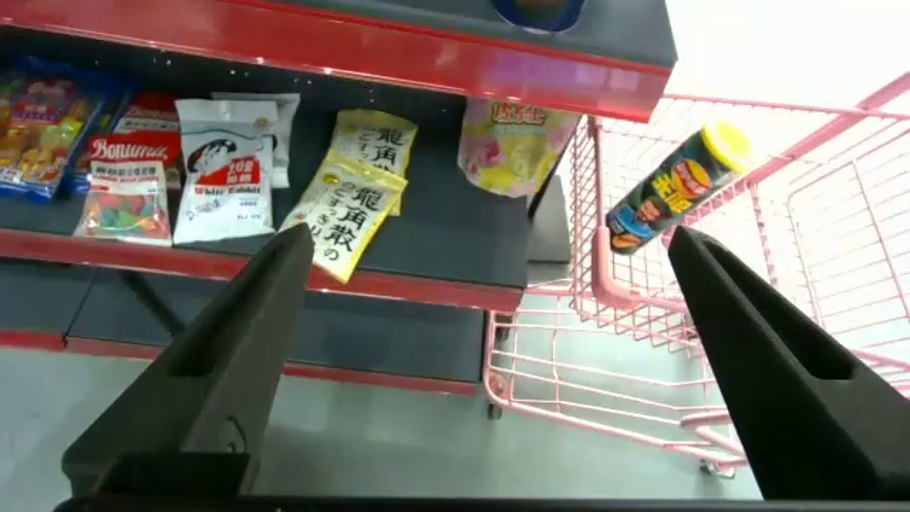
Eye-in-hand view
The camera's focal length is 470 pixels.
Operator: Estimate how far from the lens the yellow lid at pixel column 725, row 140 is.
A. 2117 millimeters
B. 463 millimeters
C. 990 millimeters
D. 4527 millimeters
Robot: B
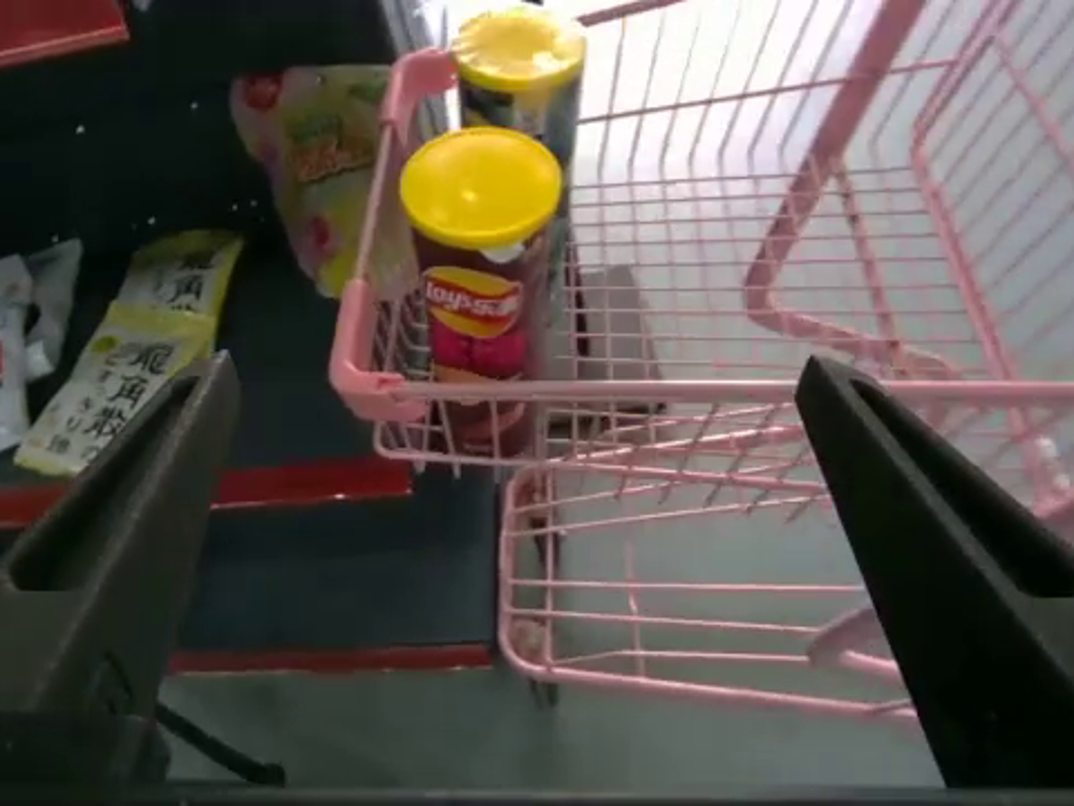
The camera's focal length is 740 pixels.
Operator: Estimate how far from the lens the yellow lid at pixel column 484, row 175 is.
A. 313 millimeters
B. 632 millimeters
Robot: A
